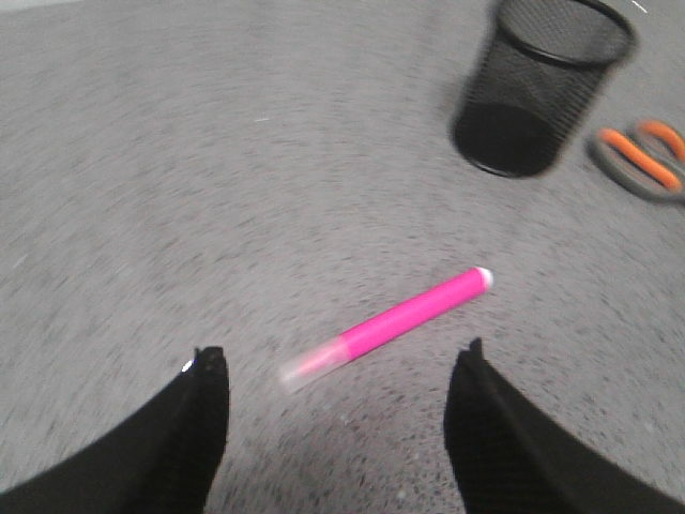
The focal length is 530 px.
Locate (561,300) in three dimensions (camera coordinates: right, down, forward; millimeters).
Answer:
(128, 38, 311)

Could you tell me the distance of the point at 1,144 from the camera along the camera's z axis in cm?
35.0

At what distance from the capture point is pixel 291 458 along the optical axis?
9.74 inches

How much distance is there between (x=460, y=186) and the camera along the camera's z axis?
0.360m

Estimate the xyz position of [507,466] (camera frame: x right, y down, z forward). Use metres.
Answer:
(0.025, 0.035, 0.081)

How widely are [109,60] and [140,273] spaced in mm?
205

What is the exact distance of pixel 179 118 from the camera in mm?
380

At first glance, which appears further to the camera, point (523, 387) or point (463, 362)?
point (523, 387)

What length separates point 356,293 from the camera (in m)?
0.304

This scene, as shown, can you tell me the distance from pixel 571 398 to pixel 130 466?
10.12 inches

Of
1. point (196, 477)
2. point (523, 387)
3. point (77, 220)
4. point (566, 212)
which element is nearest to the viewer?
point (196, 477)

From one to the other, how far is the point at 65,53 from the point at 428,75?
11.27 inches

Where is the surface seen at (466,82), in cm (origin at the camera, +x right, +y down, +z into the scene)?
(10.0, -12.5, 43.3)

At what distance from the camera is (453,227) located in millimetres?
338

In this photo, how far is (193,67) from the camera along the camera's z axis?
1.365 feet

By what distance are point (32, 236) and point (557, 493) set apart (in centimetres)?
32.0

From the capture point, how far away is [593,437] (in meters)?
0.264

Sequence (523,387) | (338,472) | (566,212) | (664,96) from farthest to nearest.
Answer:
1. (664,96)
2. (566,212)
3. (523,387)
4. (338,472)

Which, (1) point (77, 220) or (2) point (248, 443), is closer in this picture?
(2) point (248, 443)

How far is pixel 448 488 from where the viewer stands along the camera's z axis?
9.63 inches

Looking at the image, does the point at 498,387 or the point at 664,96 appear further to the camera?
the point at 664,96

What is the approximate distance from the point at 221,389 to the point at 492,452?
0.049 m

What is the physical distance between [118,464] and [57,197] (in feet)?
0.987
